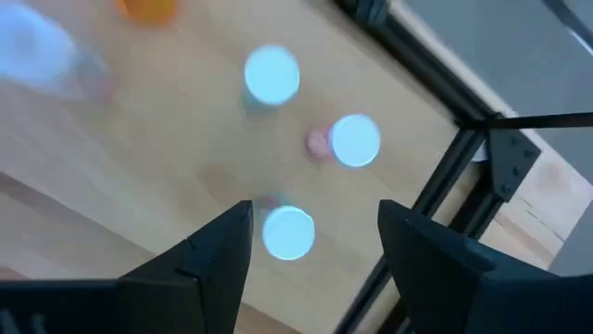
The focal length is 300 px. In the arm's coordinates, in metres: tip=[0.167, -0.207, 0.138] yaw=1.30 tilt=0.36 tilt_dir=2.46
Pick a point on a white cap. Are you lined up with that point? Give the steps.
White cap: at (289, 225)
Spot straight below the gripper: (291, 192)
Error right in the image ≈ -0.009 m
Error up in the image ≈ -0.009 m
Image right, in the arm's axes = (cos(yaw), sin(yaw)) = (cos(1.30), sin(1.30)) = (0.267, 0.964)
Image up, in the arm's axes = (-sin(yaw), cos(yaw)) = (-0.964, 0.267)
Move = error right * image right + error up * image up = -0.009 * (0.267, 0.964) + (-0.009) * (-0.964, 0.267) = (0.006, -0.011) m
New position = tip + move = (0.167, -0.207) + (0.006, -0.011) = (0.173, -0.218) m
Distance to move = sqrt(0.006^2 + (-0.011)^2) = 0.013 m
Lined up (within 0.02 m)? 0.013 < 0.02, so yes
